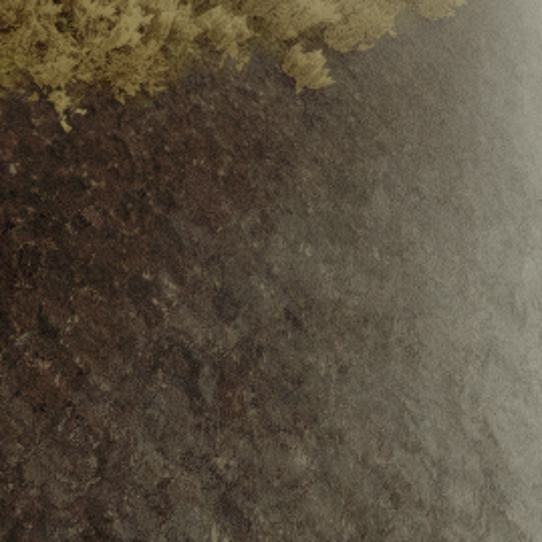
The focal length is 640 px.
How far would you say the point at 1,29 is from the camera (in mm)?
4564

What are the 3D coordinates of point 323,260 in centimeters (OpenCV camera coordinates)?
(46, -14, 615)

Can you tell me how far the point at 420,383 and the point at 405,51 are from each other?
4.72 m

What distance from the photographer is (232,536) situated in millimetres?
4616

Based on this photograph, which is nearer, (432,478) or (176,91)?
(176,91)

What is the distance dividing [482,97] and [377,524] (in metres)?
6.73

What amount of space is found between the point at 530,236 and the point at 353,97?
3.32m

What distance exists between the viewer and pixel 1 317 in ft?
13.0

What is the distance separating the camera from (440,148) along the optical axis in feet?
27.5

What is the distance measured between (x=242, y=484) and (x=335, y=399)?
1196 millimetres

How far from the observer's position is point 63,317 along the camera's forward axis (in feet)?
13.9

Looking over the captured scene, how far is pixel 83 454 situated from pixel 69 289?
1029 mm

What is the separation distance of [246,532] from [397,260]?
324 cm

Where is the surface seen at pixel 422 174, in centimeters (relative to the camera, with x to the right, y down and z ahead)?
(178, -121, 787)

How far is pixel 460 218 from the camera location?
26.4 feet

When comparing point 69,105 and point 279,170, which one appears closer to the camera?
point 69,105

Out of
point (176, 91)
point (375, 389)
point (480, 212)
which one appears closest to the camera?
point (176, 91)

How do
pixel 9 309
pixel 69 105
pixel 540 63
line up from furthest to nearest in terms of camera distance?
pixel 540 63 > pixel 69 105 > pixel 9 309

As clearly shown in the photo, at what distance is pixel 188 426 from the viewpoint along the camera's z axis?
4644 millimetres

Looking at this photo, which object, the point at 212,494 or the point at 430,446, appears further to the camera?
the point at 430,446

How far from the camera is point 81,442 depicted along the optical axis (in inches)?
161

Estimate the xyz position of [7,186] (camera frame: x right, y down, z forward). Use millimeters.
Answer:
(-1819, -585, 4233)

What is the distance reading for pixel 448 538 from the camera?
5.99 metres
